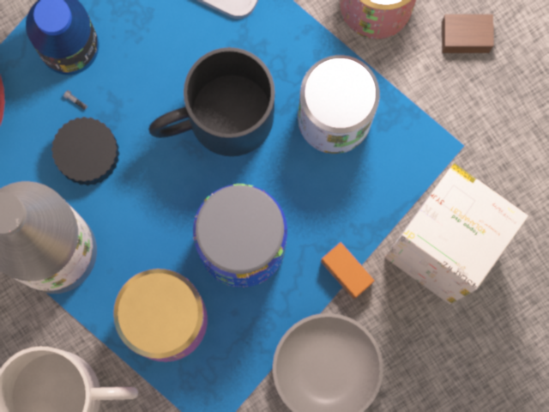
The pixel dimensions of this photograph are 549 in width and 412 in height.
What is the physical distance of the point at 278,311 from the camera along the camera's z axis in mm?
1506

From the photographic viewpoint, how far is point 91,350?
150.2 cm

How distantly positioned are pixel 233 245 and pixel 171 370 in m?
0.174

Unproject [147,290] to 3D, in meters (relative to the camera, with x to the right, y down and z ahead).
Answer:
(-0.105, 0.070, 1.397)

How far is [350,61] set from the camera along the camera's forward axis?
140.8cm

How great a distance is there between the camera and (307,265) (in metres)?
1.510

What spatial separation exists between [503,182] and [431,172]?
0.066 meters

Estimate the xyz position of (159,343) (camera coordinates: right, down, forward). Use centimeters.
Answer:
(-9.4, 11.3, 139.2)

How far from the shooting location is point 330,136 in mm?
1424

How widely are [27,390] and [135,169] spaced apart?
0.714ft

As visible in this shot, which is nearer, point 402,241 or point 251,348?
point 402,241

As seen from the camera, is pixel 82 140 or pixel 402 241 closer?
pixel 402 241

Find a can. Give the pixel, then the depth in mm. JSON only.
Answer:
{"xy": [160, 315], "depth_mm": 1395}

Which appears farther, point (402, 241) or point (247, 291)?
point (247, 291)

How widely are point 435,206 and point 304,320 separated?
0.211 m

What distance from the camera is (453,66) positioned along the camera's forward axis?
153.4 centimetres

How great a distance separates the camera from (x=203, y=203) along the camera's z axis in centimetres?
140.2

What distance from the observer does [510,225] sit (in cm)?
132.1
